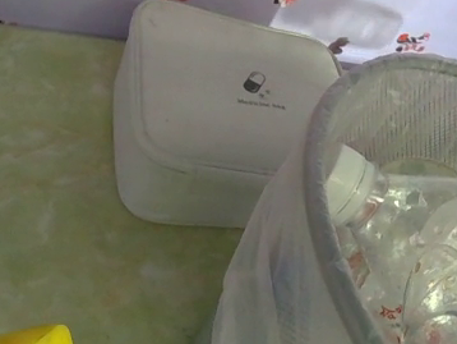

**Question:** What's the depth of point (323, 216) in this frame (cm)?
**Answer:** 18.7 cm from the camera.

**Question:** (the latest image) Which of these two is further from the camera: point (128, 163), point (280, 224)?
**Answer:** Point (128, 163), it's more distant.

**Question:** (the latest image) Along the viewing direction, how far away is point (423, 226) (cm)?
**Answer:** Roughly 21.4 cm.

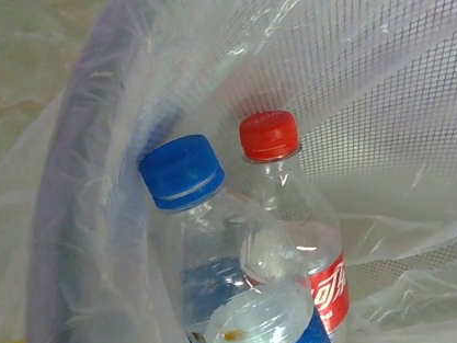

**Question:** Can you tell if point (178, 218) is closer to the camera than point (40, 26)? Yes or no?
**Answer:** yes

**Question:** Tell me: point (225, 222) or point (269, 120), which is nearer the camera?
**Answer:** Point (225, 222), I think.

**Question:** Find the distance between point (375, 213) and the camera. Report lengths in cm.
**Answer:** Its depth is about 28.7 cm.

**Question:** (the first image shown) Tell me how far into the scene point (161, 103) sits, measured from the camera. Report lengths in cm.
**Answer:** 46.0 cm, roughly.

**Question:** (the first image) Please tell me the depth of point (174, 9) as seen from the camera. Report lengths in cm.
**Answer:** Close to 54.4 cm.

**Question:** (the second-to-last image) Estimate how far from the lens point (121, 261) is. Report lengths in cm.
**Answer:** It's roughly 45.6 cm from the lens.

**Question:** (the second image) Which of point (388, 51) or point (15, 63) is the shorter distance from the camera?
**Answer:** I'd say point (388, 51).

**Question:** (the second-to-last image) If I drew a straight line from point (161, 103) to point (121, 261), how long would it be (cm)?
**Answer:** It's about 14.5 cm.

